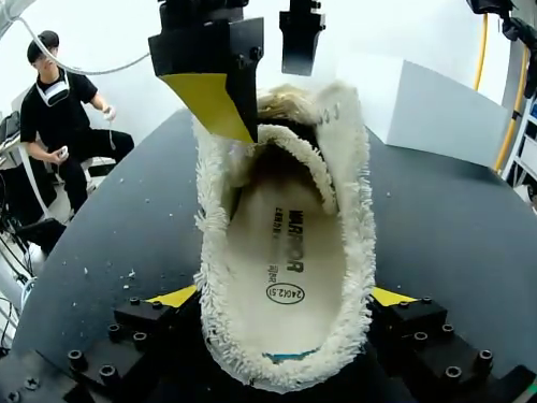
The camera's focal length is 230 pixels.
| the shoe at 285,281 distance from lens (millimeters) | 103 |
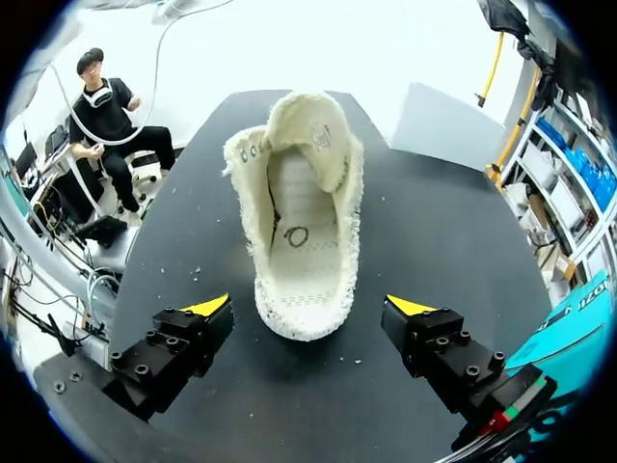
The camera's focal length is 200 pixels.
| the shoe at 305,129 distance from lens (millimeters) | 154 |
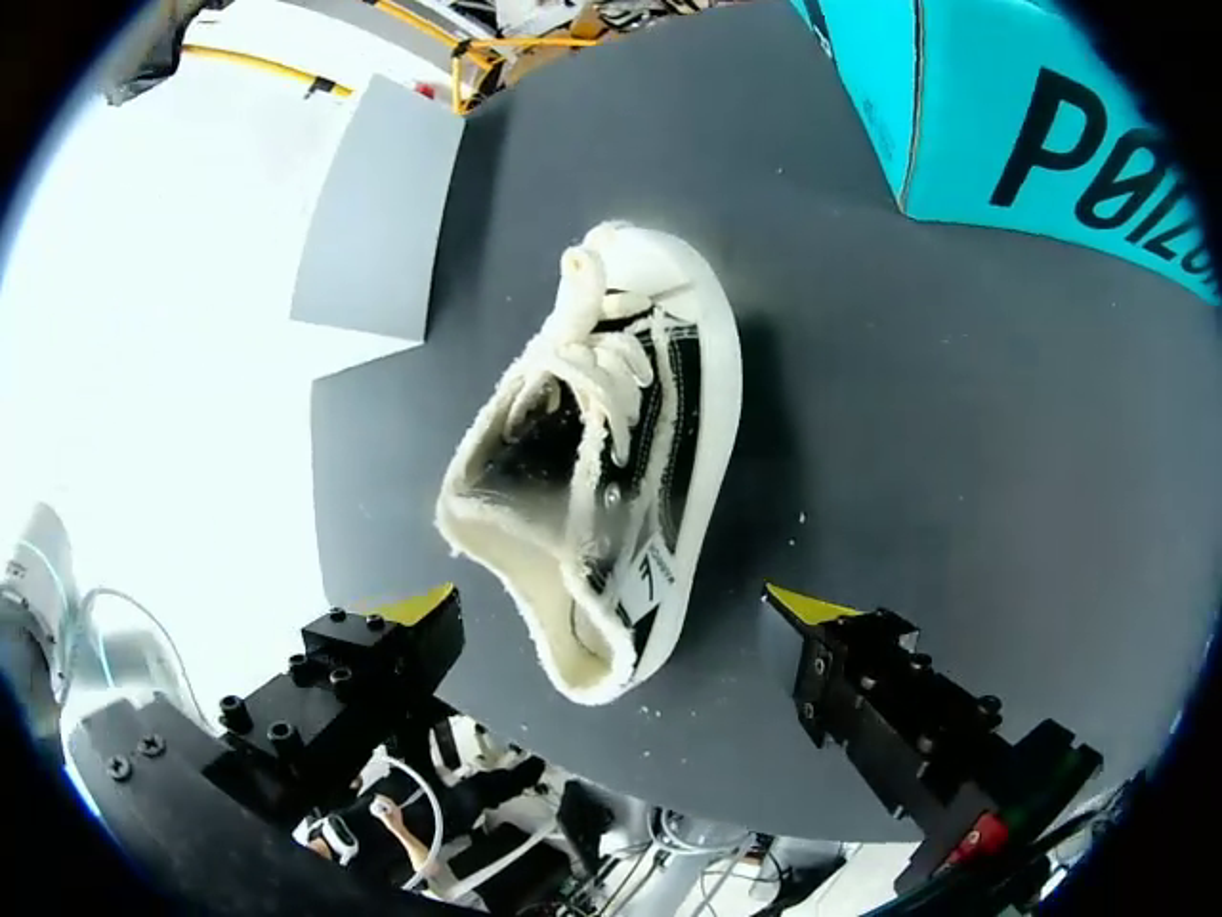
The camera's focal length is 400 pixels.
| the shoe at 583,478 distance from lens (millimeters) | 140 |
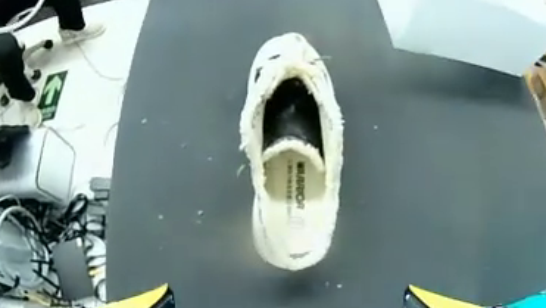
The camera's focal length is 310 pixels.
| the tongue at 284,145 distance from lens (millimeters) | 265 |
